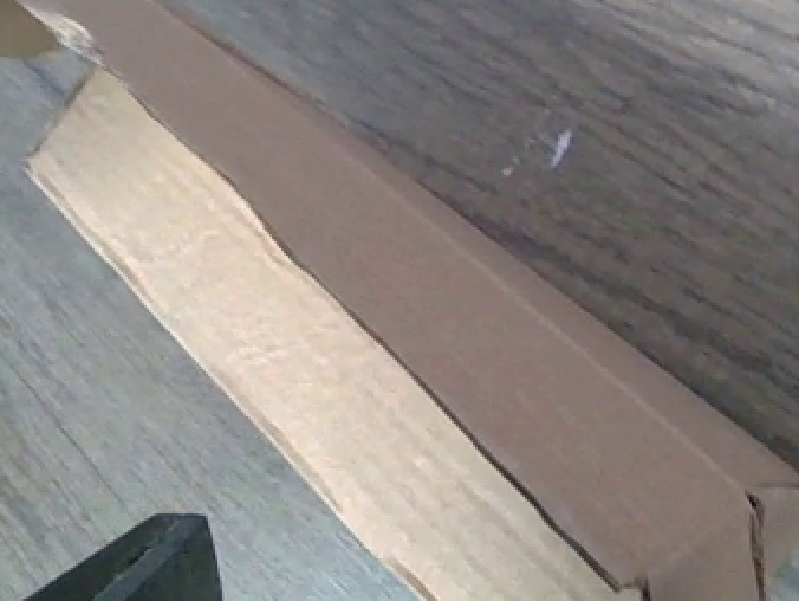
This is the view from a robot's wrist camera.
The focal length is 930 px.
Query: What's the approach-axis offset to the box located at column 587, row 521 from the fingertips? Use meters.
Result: Around 0.008 meters
